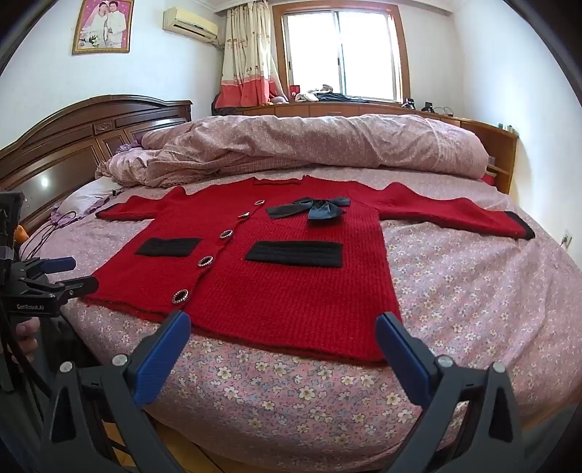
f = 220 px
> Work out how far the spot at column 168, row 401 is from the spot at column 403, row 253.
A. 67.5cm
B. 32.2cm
B
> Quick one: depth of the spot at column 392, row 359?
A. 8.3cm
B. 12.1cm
A
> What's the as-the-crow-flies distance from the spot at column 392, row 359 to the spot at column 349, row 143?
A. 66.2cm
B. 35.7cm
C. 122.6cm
A
